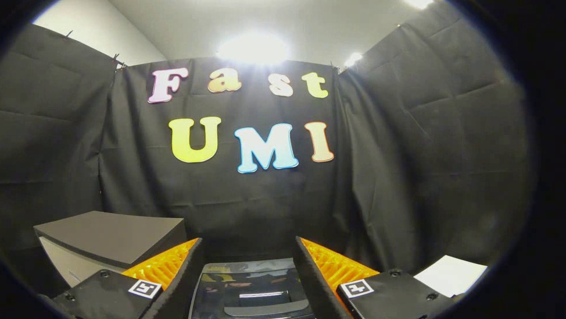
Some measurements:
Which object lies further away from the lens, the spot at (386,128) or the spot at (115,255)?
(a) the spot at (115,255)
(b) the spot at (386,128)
(b)

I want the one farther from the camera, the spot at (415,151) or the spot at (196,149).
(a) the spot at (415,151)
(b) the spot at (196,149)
(b)

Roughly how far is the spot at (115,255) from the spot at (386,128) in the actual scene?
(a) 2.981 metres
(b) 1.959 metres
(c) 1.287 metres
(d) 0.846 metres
(c)

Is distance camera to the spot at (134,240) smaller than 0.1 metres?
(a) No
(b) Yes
(a)

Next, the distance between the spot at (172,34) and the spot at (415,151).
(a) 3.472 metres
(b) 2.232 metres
(a)

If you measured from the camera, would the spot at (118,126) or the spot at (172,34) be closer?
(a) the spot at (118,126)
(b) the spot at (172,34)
(a)

